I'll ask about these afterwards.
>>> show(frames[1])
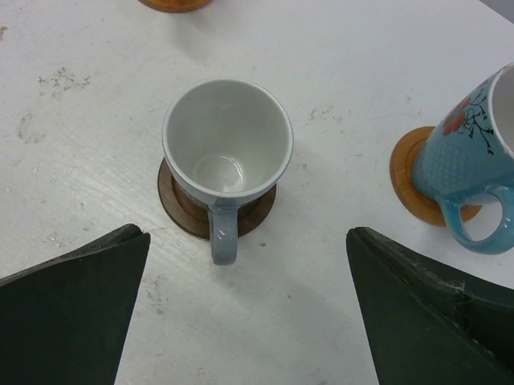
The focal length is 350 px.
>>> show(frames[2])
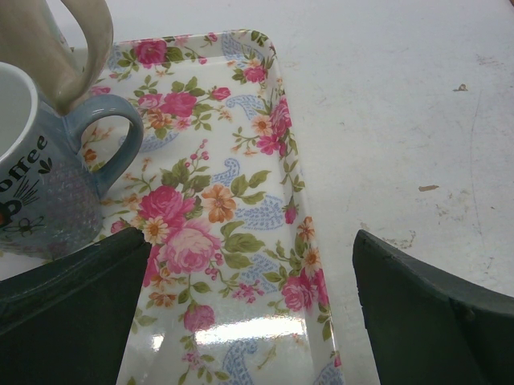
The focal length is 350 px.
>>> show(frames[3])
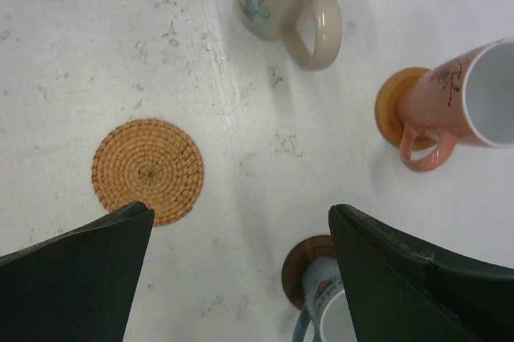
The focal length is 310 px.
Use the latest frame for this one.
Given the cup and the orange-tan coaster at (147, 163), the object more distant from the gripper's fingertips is the cup.
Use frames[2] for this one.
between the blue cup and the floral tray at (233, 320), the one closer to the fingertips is the floral tray.
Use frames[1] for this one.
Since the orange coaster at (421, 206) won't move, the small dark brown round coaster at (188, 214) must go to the right in the image to meet it.
